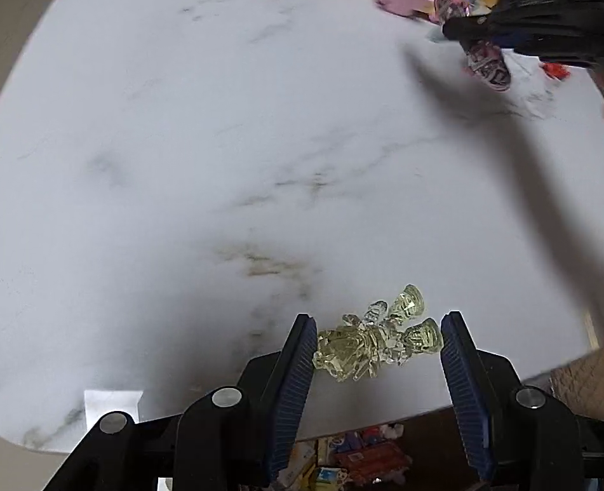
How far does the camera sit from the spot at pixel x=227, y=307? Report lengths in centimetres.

Approximately 18.4 centimetres.

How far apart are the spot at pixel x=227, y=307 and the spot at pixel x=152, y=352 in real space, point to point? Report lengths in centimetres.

Somewhere around 4.3 centimetres.

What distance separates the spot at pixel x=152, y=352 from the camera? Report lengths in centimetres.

16.4 centimetres from the camera.

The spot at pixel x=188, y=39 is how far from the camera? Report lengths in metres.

The depth is 0.245 metres.

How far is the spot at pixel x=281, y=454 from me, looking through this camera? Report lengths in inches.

That's 3.0 inches.

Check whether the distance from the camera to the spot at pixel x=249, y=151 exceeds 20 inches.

no

